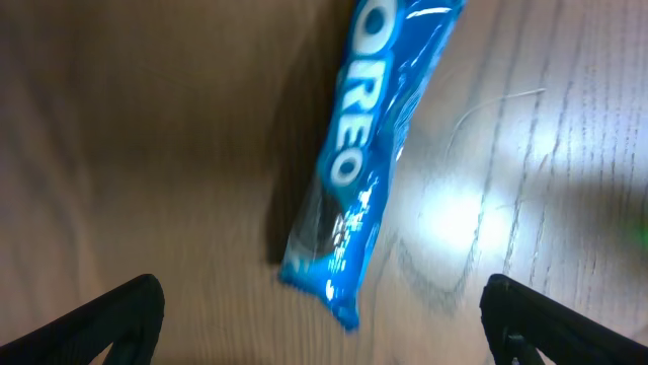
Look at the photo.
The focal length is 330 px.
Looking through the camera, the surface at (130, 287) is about 3.2 inches away.
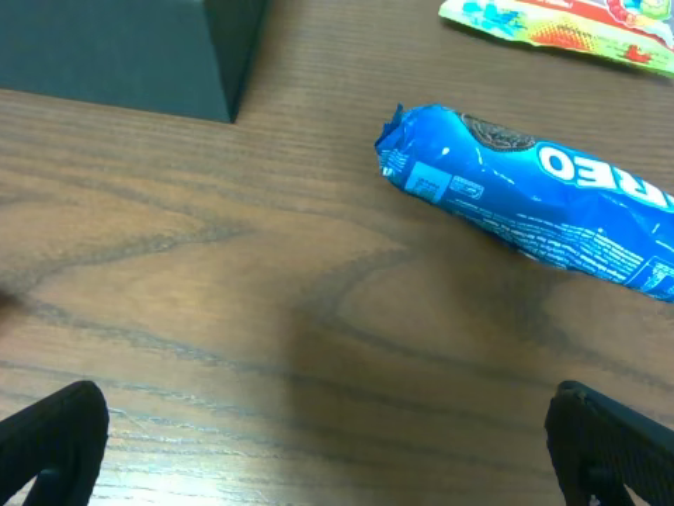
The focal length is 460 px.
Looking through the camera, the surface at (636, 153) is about 10.0 inches away.
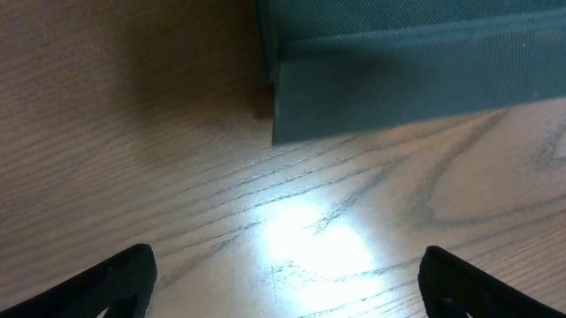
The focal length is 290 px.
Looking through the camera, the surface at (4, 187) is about 6.2 inches away.
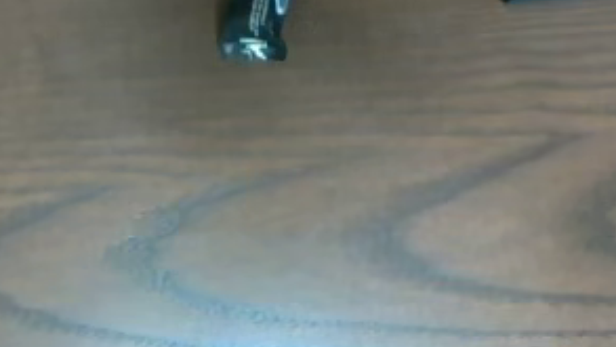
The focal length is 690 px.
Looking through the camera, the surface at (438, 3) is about 13.1 inches away.
